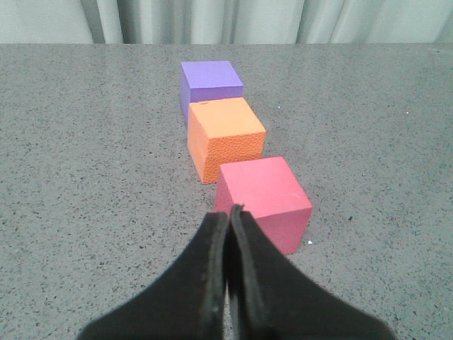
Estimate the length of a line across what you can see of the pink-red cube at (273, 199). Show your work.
True size: about 8.1 cm
Edges: (221, 166), (308, 221)
Apparent size = sqrt((308 - 221)^2 + (221 - 166)^2) = 103 px
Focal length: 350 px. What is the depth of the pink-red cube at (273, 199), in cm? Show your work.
Distance = focal length * true size / apparent size = 350 * 8.1 / 103 = 27.5 cm
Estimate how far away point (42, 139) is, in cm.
37.6
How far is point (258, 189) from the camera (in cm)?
26.9
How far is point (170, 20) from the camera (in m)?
0.597
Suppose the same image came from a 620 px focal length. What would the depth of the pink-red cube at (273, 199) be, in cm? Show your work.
Distance = focal length * true size / apparent size = 620 * 8.1 / 103 = 48.8 cm
